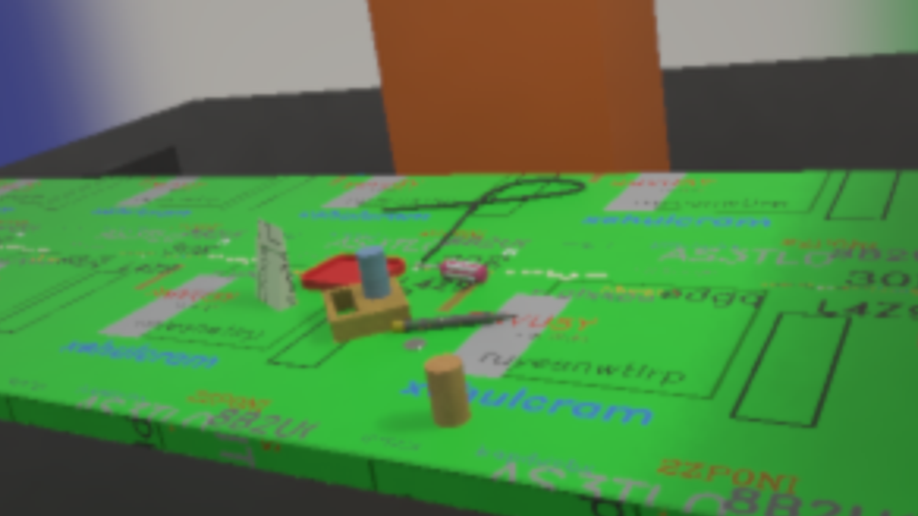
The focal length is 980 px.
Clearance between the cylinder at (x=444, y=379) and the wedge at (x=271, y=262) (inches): 11.3 inches
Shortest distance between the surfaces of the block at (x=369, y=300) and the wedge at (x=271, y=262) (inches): 1.7 inches
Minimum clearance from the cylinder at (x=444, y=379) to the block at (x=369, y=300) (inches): 6.3 inches
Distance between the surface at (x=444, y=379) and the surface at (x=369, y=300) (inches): 8.5 inches
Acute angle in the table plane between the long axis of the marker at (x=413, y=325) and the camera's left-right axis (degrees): 4°
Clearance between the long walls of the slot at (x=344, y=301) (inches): 0.8 inches
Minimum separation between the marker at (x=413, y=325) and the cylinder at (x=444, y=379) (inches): 5.3 inches
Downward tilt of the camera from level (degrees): 20°
